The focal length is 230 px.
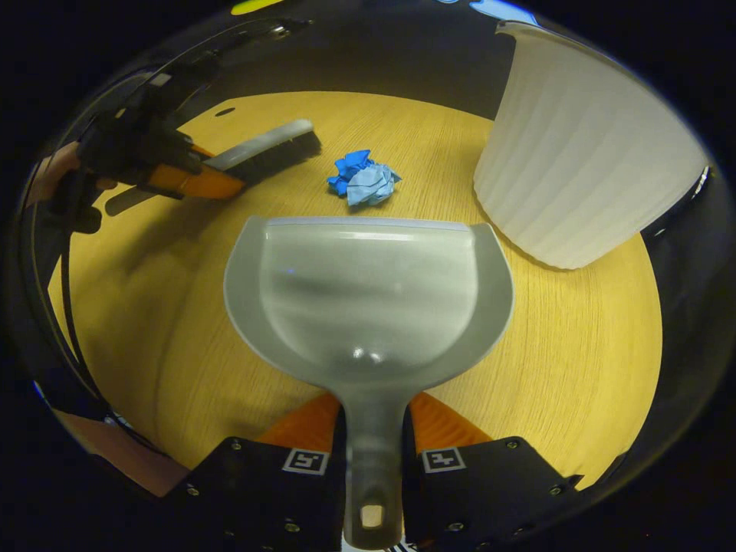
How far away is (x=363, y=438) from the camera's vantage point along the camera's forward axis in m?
0.084

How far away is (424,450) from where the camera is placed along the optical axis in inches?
2.39

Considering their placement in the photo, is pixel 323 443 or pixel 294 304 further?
pixel 294 304

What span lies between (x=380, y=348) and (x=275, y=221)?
149 millimetres

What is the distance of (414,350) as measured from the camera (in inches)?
5.95

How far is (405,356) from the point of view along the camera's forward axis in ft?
0.489

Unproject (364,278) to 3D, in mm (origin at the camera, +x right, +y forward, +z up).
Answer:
(-3, 176, -2)

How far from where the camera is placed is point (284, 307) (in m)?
0.165

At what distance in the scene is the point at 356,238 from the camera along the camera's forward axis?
18.5 centimetres

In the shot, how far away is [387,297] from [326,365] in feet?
0.232

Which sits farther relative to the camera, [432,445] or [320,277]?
[320,277]

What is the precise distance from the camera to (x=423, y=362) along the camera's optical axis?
0.146 meters

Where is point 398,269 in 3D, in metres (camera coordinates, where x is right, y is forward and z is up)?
(0.023, 0.178, 0.006)

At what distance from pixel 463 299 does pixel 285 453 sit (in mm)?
162

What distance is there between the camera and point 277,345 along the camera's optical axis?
0.140 m

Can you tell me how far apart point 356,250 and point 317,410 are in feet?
0.438

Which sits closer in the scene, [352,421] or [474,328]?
[352,421]

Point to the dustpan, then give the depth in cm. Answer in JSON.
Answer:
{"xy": [368, 295], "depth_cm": 17.1}
